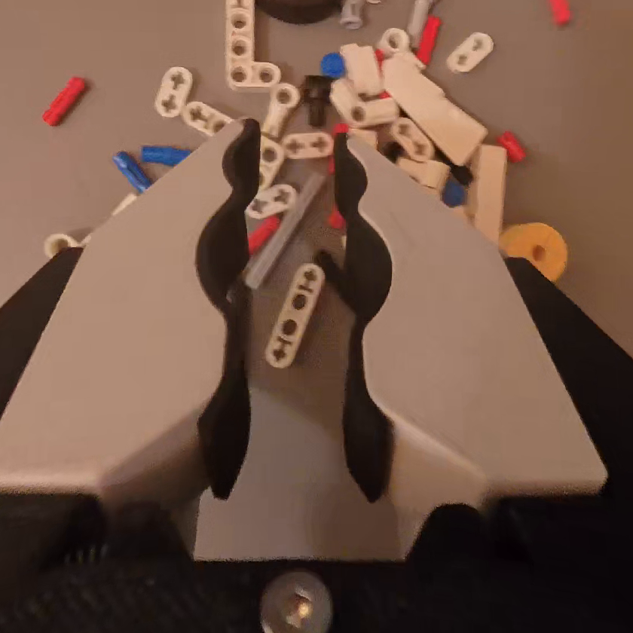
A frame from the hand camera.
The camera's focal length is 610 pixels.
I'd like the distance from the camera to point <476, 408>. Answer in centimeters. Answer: It's 7.6 cm away.
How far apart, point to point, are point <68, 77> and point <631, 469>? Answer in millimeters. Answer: Around 165 mm.
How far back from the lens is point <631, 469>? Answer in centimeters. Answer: It's 7.0 cm away.
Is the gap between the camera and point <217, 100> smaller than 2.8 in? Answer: no
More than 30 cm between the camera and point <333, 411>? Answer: no
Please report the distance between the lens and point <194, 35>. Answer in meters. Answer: About 0.168 m.
